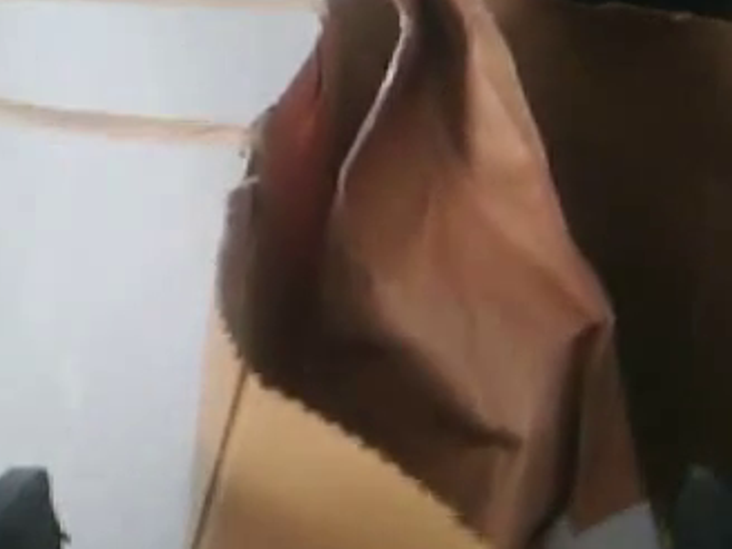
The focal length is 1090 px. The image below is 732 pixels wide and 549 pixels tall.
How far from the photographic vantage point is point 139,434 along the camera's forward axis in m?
0.605

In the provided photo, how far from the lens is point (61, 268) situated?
0.562 metres

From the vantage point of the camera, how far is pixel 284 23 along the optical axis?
0.653 metres

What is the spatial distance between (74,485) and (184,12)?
261 millimetres

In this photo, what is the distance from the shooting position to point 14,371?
547 millimetres

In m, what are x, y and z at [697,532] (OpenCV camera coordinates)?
(0.033, 0.025, 0.110)

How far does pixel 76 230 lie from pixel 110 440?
115mm

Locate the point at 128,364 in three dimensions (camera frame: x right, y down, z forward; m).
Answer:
(-0.129, 0.049, 0.597)

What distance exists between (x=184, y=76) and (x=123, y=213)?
0.084 meters

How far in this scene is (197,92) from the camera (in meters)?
0.613

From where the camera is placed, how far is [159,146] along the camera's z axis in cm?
59.8

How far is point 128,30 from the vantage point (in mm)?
576

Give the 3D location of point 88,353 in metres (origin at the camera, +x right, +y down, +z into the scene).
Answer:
(-0.146, 0.042, 0.578)

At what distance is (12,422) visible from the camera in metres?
0.547

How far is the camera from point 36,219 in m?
0.550
